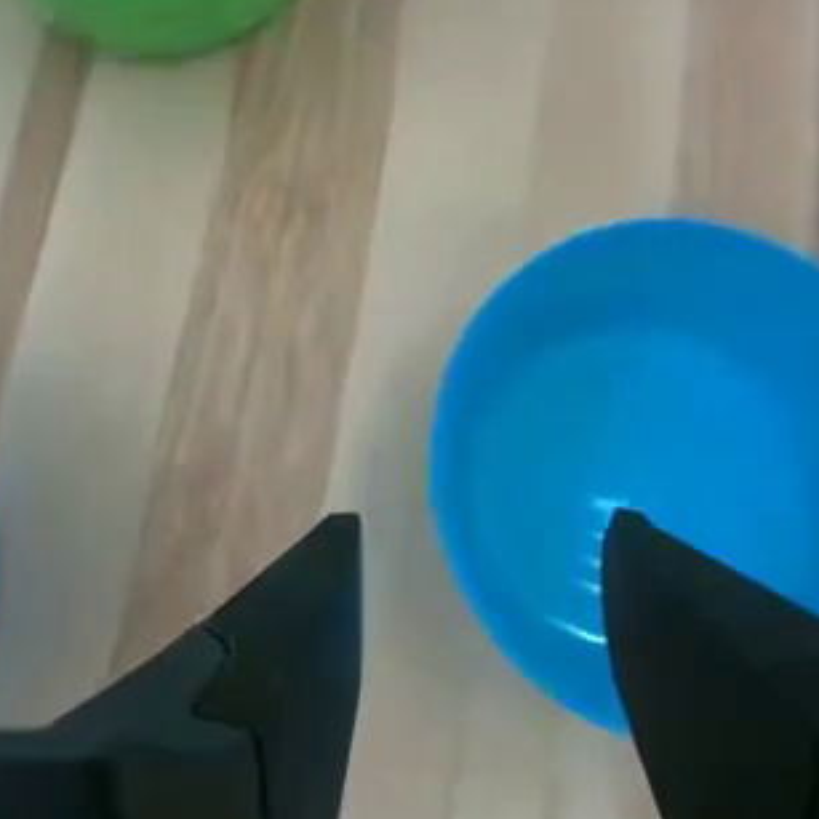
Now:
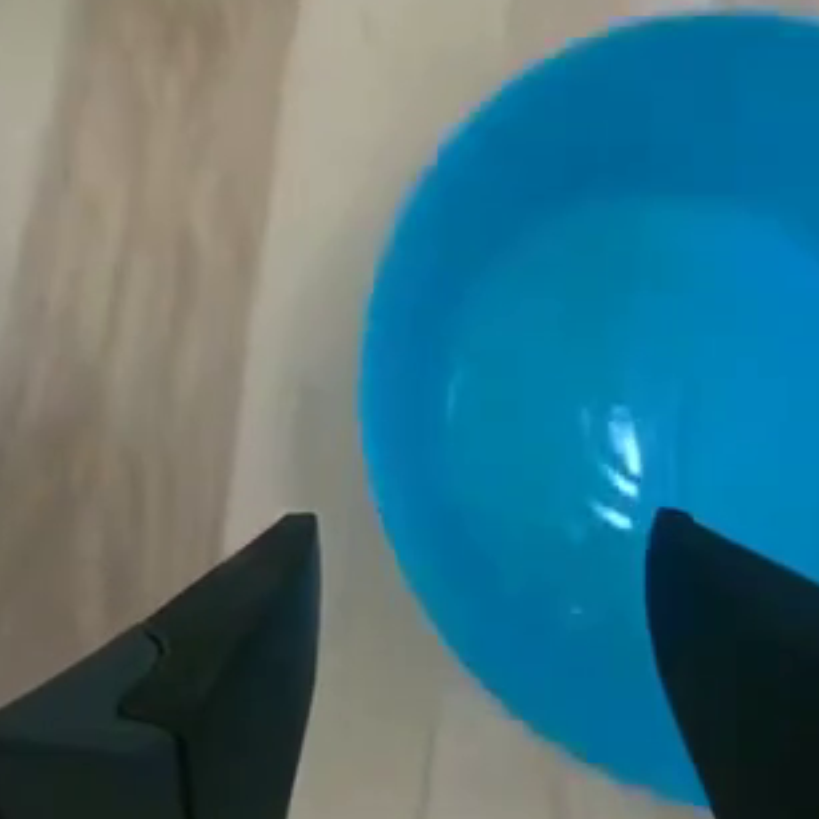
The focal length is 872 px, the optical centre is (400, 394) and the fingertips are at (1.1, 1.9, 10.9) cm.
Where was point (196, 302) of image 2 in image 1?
[300, 396]
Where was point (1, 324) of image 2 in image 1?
[160, 407]
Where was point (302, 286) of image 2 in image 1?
[378, 387]
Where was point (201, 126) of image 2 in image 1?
[307, 275]
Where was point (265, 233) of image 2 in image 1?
[352, 350]
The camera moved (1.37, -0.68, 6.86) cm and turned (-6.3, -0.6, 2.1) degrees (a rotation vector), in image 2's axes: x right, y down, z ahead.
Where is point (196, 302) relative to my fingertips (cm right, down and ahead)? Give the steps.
Same point in image 1: (300, 396)
Lens distortion: small
Corrected for the turn = (300, 396) rotated by (6.3, 0.6, -2.1) degrees = (307, 303)
Disparity in x = 307 - 196 = 111 px
Pixels from centre = 307 - 400 = -93 px
Depth = (focal length · move right - pixels from centre · move ahead) / disparity = (872 · 1.37 - (-93) · 6.86) / 111 = (1194.64 - (-637.98)) / 111 = 1832.62 / 111 = 16.5 cm
Right of the camera = (x - centre x) · depth / focal length = (196 - 400) · 16.5 / 872 = -3.9 cm
Down from the camera = (y - centre y) · depth / focal length = (302 - 394) · 16.5 / 872 = -1.7 cm
Offset = (right, down, depth) - fingertips = (-3.9, -1.7, 16.5) - (1.1, 1.9, 10.9) = (-5.0, -3.6, 5.6) cm
Between the fingers? no
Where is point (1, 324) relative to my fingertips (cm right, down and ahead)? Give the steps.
Same point in image 1: (160, 407)
Lens distortion: small
Corrected for the turn = (160, 407) rotated by (6.3, 0.6, -2.1) degrees = (168, 320)
Disparity in x = 168 - 1 = 167 px
Pixels from centre = 168 - 400 = -232 px
Depth = (focal length · move right - pixels from centre · move ahead) / disparity = (872 · 1.37 - (-232) · 6.86) / 167 = (1194.64 - (-1591.52)) / 167 = 2786.16 / 167 = 16.7 cm
Right of the camera = (x - centre x) · depth / focal length = (1 - 400) · 16.7 / 872 = -7.6 cm
Down from the camera = (y - centre y) · depth / focal length = (324 - 394) · 16.7 / 872 = -1.3 cm
Offset = (right, down, depth) - fingertips = (-7.6, -1.3, 16.7) - (1.1, 1.9, 10.9) = (-8.7, -3.2, 5.8) cm
Between the fingers? no
